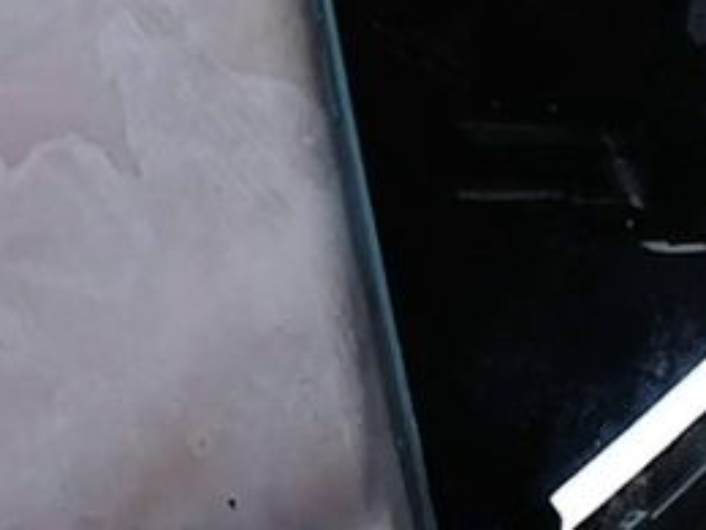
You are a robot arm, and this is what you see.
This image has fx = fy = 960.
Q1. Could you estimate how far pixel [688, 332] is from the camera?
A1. ~14.4 cm

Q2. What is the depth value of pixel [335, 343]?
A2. ~13.3 cm

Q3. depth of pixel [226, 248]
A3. ~13.1 cm

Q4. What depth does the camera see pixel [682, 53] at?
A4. ~15.1 cm

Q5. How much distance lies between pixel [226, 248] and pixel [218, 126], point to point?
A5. ~1.7 cm

